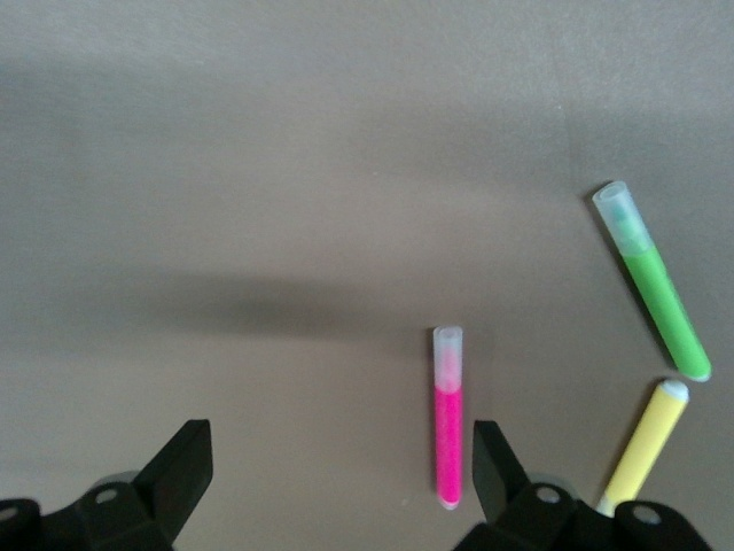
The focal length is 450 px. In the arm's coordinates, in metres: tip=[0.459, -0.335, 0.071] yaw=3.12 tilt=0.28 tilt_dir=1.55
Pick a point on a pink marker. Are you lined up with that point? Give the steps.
Pink marker: pixel (447, 338)
Going straight down, the gripper lands at: (351, 335)
Error right in the picture: about 0.052 m
Error up in the picture: about 0.000 m
Picture right, in the arm's axes = (cos(yaw), sin(yaw)) = (cos(3.12), sin(3.12)) = (-1.000, 0.022)
Picture up, in the arm's axes = (-sin(yaw), cos(yaw)) = (-0.022, -1.000)
Move = error right * picture right + error up * picture up = 0.052 * (-1.000, 0.022) + 0.000 * (-0.022, -1.000) = (-0.052, 0.001) m
Target = tip + move = (0.459, -0.335) + (-0.052, 0.001) = (0.407, -0.334) m
Length of the move = sqrt((-0.052)^2 + 0.001^2) = 0.052 m
Lined up (within 0.02 m)? 0.052 >= 0.02, so no
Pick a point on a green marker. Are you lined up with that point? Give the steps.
Green marker: pixel (613, 200)
Going straight down, the gripper lands at: (351, 335)
Error right in the picture: about 0.125 m
Error up in the picture: about 0.076 m
Picture right, in the arm's axes = (cos(yaw), sin(yaw)) = (cos(3.12), sin(3.12)) = (-1.000, 0.022)
Picture up, in the arm's axes = (-sin(yaw), cos(yaw)) = (-0.022, -1.000)
Move = error right * picture right + error up * picture up = 0.125 * (-1.000, 0.022) + 0.076 * (-0.022, -1.000) = (-0.127, -0.073) m
Target = tip + move = (0.459, -0.335) + (-0.127, -0.073) = (0.332, -0.408) m
Length of the move = sqrt((-0.127)^2 + (-0.073)^2) = 0.146 m
Lined up (within 0.02 m)? 0.146 >= 0.02, so no
